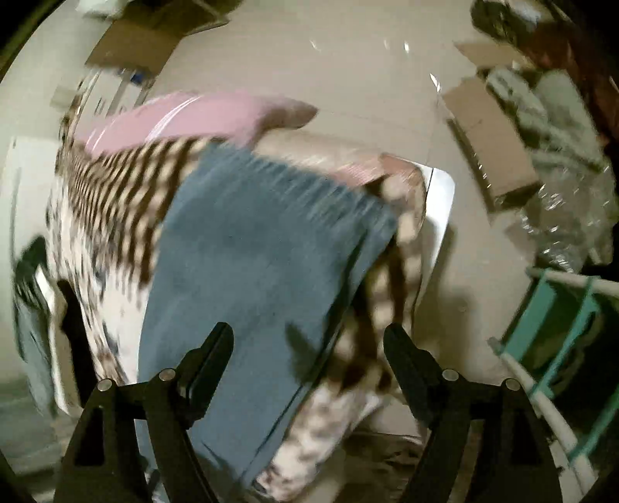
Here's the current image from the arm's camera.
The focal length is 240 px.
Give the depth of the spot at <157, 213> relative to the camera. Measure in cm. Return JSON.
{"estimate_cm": 23.1}
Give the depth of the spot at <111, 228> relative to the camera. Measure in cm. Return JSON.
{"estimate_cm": 27.4}
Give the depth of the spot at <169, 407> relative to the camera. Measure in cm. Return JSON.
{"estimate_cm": 6.2}
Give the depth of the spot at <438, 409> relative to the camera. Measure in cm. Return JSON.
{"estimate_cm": 6.5}
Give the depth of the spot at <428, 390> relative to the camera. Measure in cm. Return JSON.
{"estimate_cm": 7.1}
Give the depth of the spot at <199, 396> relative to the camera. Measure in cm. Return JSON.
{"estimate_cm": 7.8}
